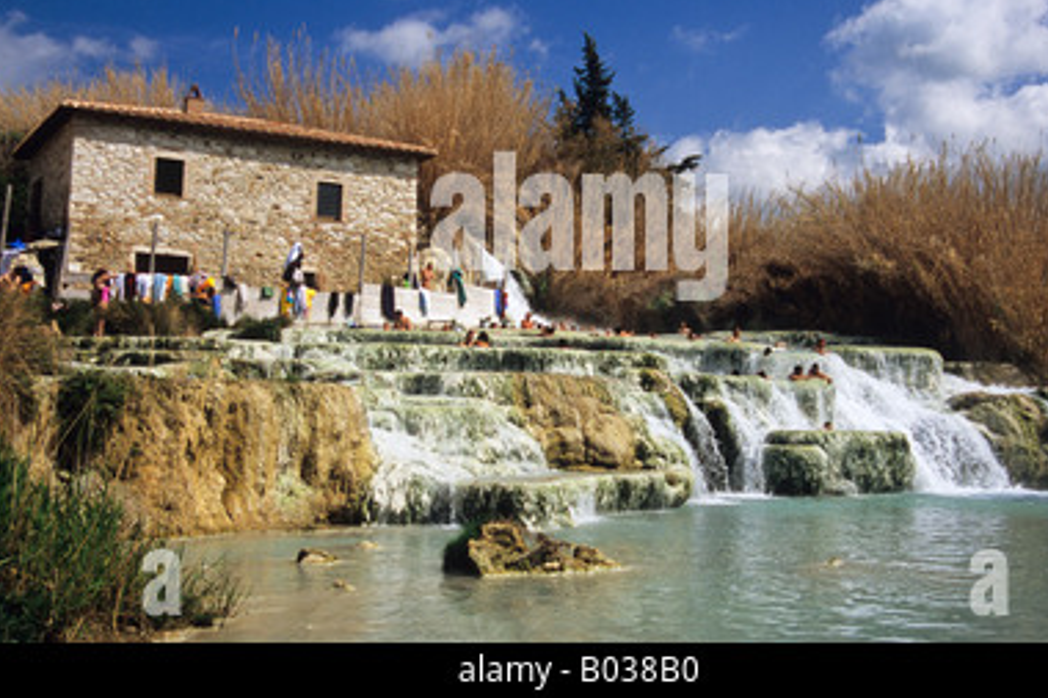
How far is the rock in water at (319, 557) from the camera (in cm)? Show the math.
Opposite edges: (294, 559), (338, 559)
Physical size ≈ 29.7 cm
Apparent size = 338 - 294 = 44 px
Focal length ≈ 1080 px
Distance = focal length × physical size / apparent size = 1080 × 29.7 / 44 = 729.0 cm
